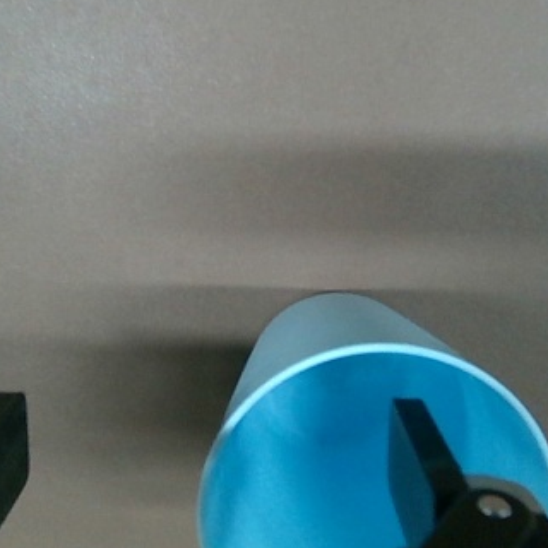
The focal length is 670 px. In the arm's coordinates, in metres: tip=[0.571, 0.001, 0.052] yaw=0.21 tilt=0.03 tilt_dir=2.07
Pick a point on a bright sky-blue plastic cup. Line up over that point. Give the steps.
Bright sky-blue plastic cup: at (297, 506)
Going straight down, the gripper lands at: (208, 438)
Gap right in the picture ≈ 0.023 m
Gap up in the picture ≈ -0.031 m
Picture right, in the arm's axes = (cos(yaw), sin(yaw)) = (cos(0.21), sin(0.21)) = (0.978, 0.208)
Picture up, in the arm's axes = (-sin(yaw), cos(yaw)) = (-0.208, 0.978)
Move = gap right × picture right + gap up × picture up = 0.023 × (0.978, 0.208) + (-0.031) × (-0.208, 0.978) = (0.029, -0.026) m
Target = tip + move = (0.571, 0.001) + (0.029, -0.026) = (0.600, -0.025) m
Length of the move = √(0.029² + (-0.026)²) = 0.039 m
Lined up to begin with (within 0.02 m)? 0.039 ≥ 0.02, so no
